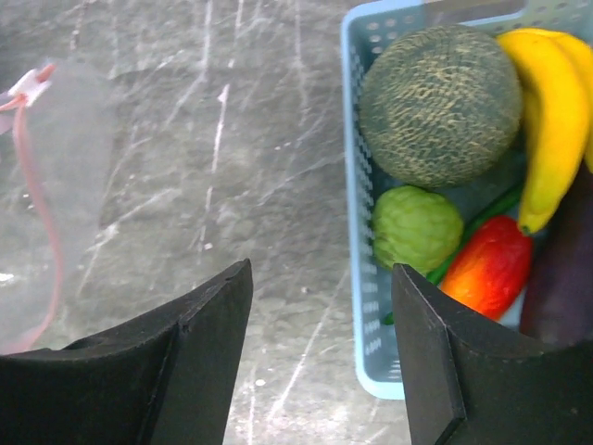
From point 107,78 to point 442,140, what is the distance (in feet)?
1.383

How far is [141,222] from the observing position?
0.451 meters

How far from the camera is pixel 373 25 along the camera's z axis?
0.323 metres

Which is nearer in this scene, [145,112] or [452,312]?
[452,312]

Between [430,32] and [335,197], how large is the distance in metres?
0.167

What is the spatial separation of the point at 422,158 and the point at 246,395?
0.269 m

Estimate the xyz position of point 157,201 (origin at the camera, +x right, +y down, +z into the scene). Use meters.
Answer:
(-0.149, -0.023, 0.449)

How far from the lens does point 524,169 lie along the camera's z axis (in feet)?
1.052

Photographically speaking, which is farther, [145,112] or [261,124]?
[145,112]

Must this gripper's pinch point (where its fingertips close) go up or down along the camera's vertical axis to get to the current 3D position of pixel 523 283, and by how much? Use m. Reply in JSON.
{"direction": "down", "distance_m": 0.028}

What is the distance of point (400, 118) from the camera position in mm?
262

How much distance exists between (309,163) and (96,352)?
0.341 metres

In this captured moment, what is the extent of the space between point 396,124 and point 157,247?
289 mm

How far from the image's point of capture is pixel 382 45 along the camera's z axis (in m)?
0.346

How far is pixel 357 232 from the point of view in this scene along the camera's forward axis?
0.940 ft

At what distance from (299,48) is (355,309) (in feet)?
0.940

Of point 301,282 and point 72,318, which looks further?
point 72,318

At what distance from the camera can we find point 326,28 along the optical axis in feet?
1.369

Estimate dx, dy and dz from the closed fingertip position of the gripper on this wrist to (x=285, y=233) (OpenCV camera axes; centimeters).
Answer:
(-1.9, -0.8, 24.6)

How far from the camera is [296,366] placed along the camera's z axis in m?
0.370

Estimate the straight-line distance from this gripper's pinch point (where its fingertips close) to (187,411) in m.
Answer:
0.072

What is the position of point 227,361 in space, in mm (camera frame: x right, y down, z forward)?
(-20, 40, 120)

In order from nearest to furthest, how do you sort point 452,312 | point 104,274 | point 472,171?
1. point 452,312
2. point 472,171
3. point 104,274

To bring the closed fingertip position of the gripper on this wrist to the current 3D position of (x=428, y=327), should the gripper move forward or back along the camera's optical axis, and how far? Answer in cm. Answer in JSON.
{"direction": "back", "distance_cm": 6.2}

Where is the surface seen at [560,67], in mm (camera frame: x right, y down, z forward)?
(185, -110, 263)

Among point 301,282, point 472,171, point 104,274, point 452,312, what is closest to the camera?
point 452,312

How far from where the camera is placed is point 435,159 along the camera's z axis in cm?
26.5
